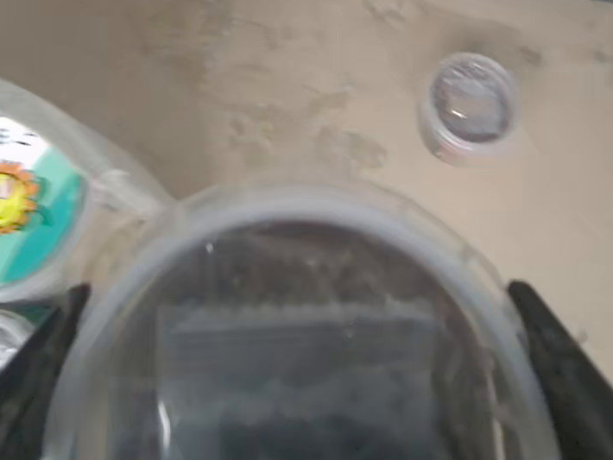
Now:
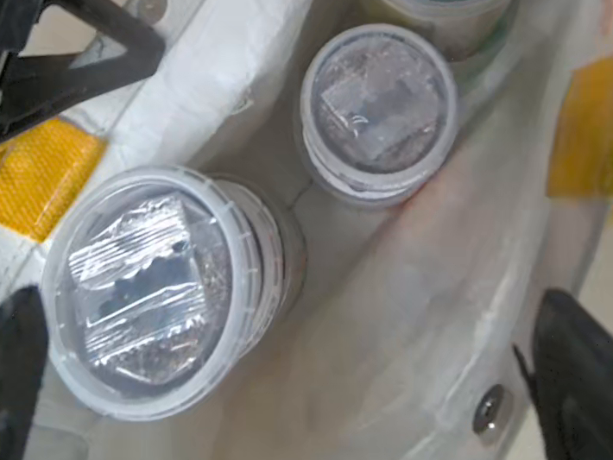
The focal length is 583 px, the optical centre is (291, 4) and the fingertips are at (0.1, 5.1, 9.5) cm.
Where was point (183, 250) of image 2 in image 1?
out of view
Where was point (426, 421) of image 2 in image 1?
out of view
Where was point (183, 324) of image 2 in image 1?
out of view
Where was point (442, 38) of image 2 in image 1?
[28, 307]
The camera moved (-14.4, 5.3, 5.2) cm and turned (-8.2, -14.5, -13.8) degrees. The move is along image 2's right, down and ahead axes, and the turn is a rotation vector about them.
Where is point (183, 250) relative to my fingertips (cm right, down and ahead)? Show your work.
In image 1: out of view, so can't triangulate
Estimated depth: about 19.0 cm
Right of the camera: about -3.5 cm
Down from the camera: about 7.5 cm
Offset = (right, down, depth) - fingertips = (-3.5, 7.5, 19.0) - (0.1, 5.1, 9.5) = (-3.6, 2.4, 9.5) cm
Would the fingertips close on that exact spot? no
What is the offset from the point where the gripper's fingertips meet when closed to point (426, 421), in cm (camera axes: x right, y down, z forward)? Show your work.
In image 1: out of view, so can't triangulate
Estimated depth: about 19.7 cm
Right of the camera: about 4.6 cm
Down from the camera: about 13.2 cm
Offset = (right, down, depth) - fingertips = (4.6, 13.2, 19.7) - (0.1, 5.1, 9.5) = (4.5, 8.1, 10.2) cm
Would the fingertips close on that exact spot? no
